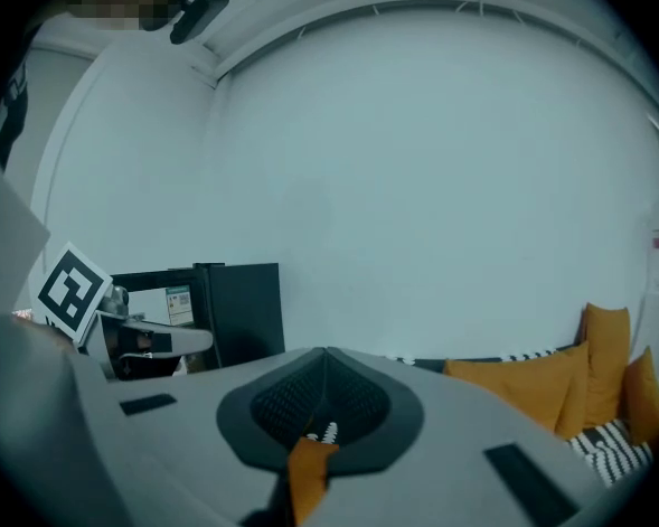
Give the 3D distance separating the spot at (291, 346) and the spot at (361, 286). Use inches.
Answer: 18.1 in.
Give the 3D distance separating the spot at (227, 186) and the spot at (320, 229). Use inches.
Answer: 27.7 in.
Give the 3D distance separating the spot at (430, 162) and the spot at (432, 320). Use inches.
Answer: 22.4 in.
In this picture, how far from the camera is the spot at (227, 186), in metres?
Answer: 0.883 m.
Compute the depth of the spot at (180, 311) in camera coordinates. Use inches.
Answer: 14.0 in.
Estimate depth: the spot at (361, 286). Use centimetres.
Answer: 62.9 cm.
